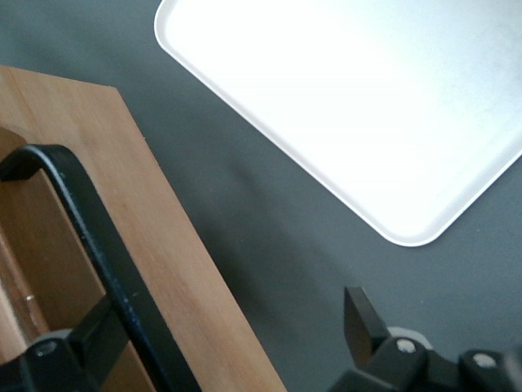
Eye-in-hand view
**To get the tool pointing straight at the handle @ (84,225), which way do I go and by how much (inches)? Round it. Spell it out.**
left: two inches, up: one inch

